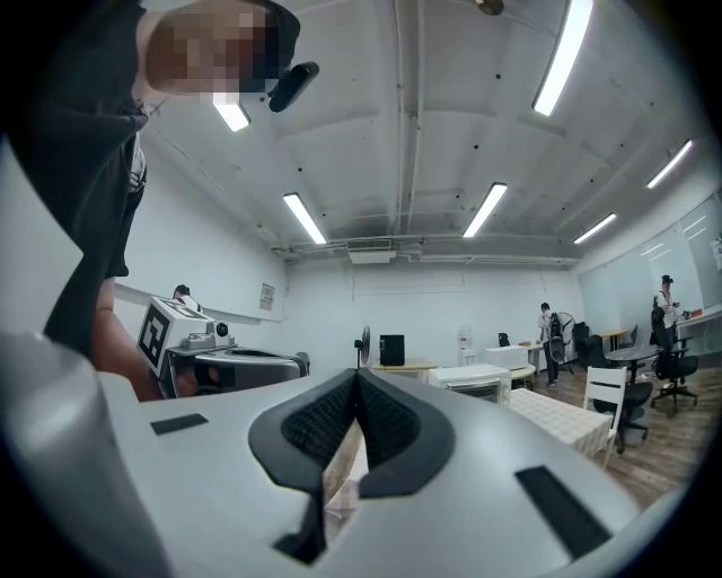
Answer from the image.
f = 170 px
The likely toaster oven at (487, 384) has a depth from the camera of 0.72 m.
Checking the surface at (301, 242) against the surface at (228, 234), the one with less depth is the surface at (228, 234).
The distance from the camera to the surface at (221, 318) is 2.35 m.
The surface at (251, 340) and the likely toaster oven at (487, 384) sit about 3.65 m from each other.
